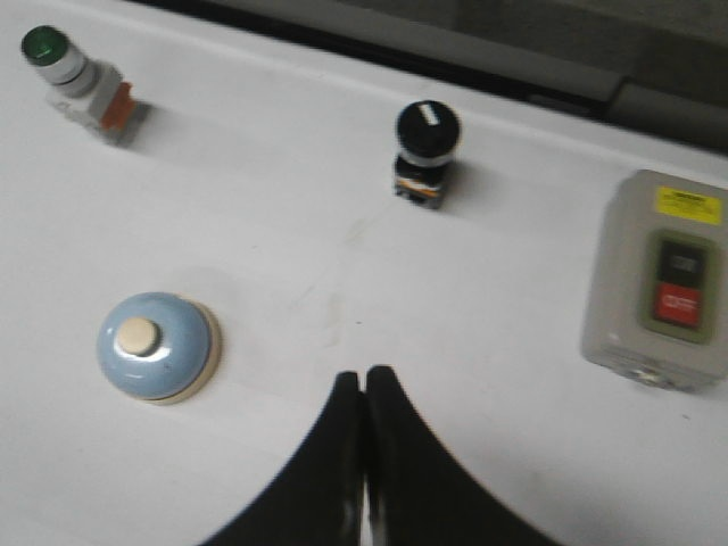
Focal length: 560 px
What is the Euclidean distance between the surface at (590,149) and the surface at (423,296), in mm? 140 millimeters
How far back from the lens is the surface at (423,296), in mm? 319 millimeters
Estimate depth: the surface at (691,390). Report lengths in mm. 296 millimeters
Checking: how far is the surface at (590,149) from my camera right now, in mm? 344 millimeters
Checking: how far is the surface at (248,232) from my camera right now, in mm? 335 millimeters
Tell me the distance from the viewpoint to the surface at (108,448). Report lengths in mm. 297 millimeters
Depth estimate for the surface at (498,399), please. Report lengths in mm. 298 millimeters
